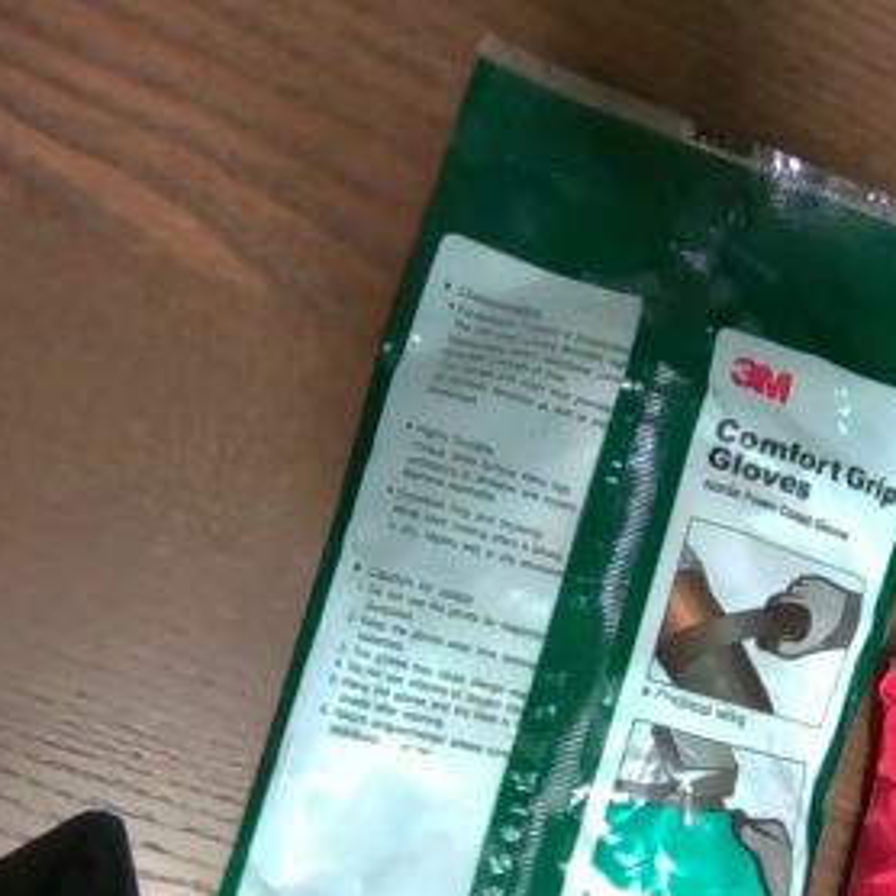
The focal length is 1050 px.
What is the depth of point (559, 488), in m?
0.240
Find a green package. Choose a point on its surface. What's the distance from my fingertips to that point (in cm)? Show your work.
Where the fingertips would meet: pixel (549, 877), depth ≈ 9.5 cm
Green package: pixel (675, 346), depth ≈ 24.7 cm
Ahead = object depth − fingertip depth = 24.7 − 9.5 = 15.2 cm
Right of the fingertips ≈ 2.8 cm
Down from the fingertips ≈ -7.1 cm
Total distance = √(ahead² + right² + down²) = √(15.2² + 2.8² + (-7.1)²) = 17.0 cm
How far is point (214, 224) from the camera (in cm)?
24.3
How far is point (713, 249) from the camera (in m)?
0.251
